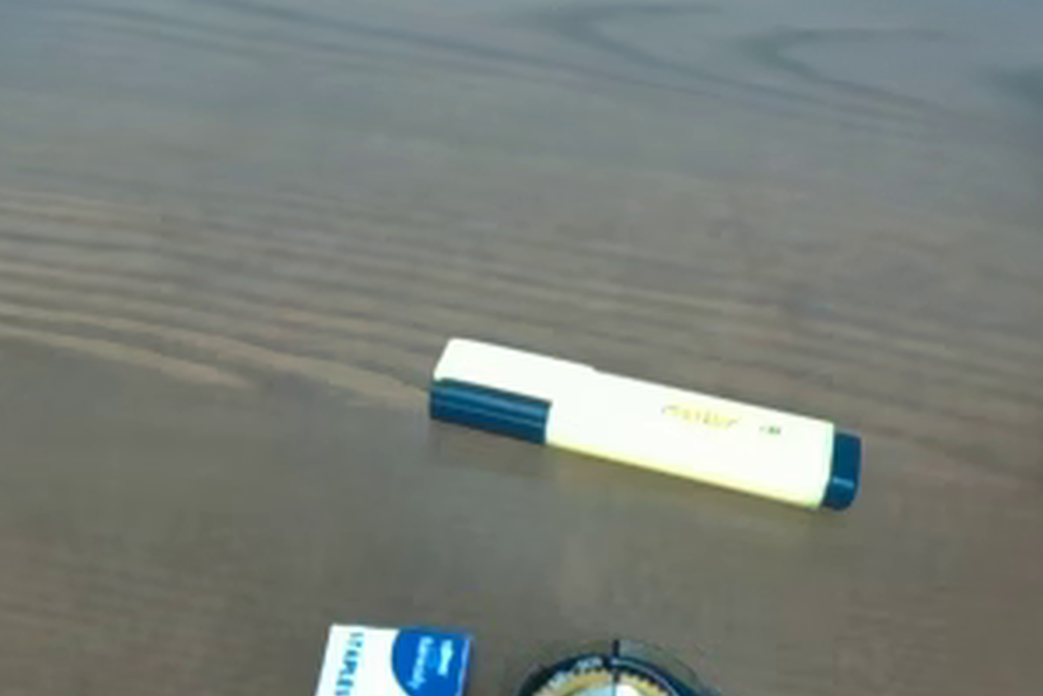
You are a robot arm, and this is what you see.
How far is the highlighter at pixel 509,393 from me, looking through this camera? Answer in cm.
30.8 centimetres.
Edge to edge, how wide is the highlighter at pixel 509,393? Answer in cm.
2.4 centimetres.
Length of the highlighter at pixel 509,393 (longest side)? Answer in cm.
11.7 centimetres.
